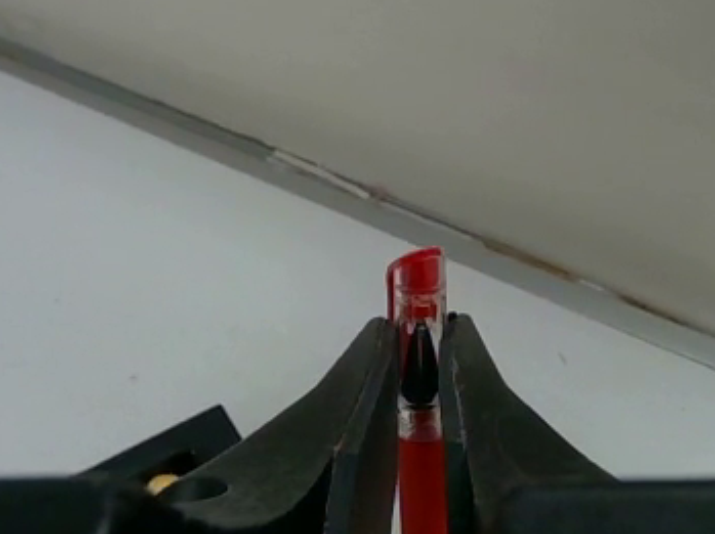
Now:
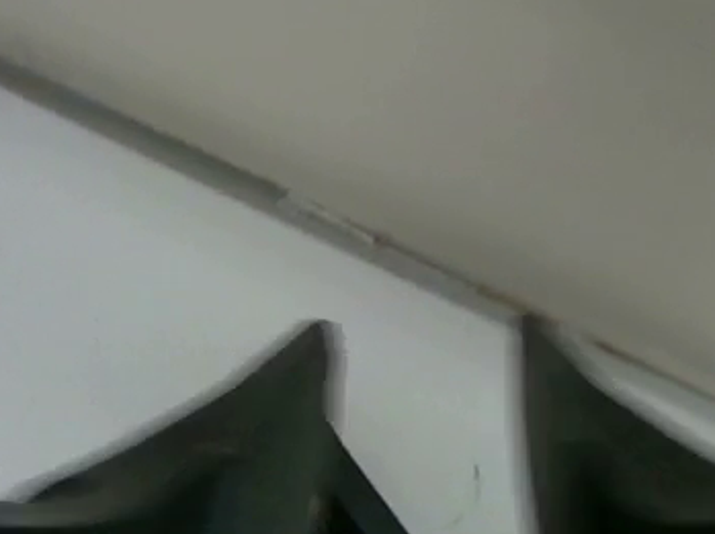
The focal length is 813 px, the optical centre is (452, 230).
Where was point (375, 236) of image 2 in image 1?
[370, 190]
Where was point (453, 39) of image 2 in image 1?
out of view
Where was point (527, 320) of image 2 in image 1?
[539, 274]
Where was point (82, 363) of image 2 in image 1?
[42, 346]
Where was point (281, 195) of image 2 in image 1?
[268, 152]
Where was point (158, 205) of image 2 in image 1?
[136, 173]
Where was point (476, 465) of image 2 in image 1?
hidden
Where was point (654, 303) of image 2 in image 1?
[683, 247]
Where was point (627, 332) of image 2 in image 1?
[657, 282]
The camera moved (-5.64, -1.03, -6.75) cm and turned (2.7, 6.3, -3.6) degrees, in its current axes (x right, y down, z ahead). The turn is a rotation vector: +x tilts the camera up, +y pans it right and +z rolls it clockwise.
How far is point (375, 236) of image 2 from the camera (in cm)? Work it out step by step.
In image 1: (370, 190)
Lens distortion: small
With the camera's turn undone = (370, 190) rotated by (-2.7, -6.3, 3.6) degrees = (280, 220)
Disparity in x = 280 − 375 = -95 px
Pixels from centre = 280 − 452 = -172 px
Depth = (focal length × move right − pixels from centre × move ahead) / disparity = (813 × (-5.64) − (-172) × (-6.75)) / (-95) = (-4585.32 − 1161) / (-95) = -5746.32 / (-95) = 60.5 cm
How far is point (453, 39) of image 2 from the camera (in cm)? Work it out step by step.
In image 1: out of view, so can't triangulate
Depth by eye ≈ 50.2 cm
